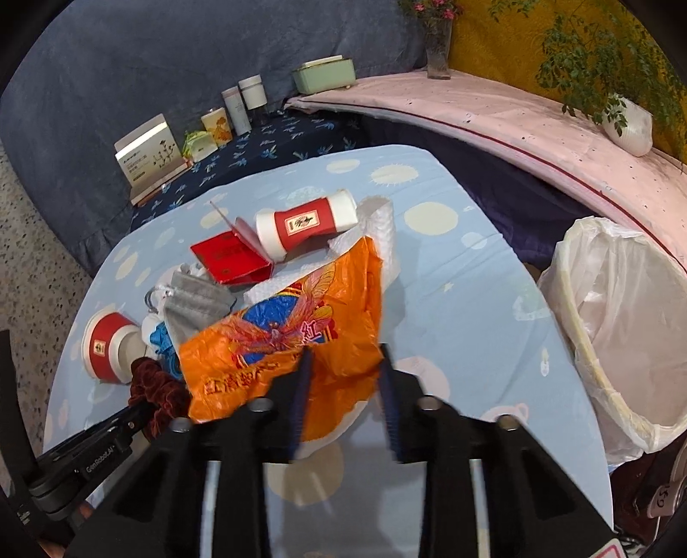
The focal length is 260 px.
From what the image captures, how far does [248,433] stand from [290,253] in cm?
19.8

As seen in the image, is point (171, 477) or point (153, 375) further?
point (153, 375)

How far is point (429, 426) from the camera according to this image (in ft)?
0.23

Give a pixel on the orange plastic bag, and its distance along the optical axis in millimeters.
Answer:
[283,331], 152 millimeters

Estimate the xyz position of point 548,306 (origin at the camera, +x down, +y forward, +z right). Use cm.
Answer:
(1.4, 17.0, 16.6)

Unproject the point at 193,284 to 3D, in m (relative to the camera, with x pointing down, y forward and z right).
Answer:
(-0.003, 0.177, -0.114)

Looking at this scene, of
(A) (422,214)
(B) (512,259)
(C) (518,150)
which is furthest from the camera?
(C) (518,150)

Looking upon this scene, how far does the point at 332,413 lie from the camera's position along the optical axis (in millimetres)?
116

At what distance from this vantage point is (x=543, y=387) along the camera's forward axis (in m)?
0.13

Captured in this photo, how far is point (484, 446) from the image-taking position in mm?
63

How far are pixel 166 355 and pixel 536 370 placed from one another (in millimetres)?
276

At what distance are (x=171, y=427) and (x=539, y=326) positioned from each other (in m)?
0.22

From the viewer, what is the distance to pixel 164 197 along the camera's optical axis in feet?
1.85

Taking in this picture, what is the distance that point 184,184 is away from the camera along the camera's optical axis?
22.68 inches

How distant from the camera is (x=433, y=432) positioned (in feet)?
0.22

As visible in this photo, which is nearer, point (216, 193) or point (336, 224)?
point (336, 224)

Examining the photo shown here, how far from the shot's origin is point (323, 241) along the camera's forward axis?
24.5 centimetres

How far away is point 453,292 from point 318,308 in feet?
0.36
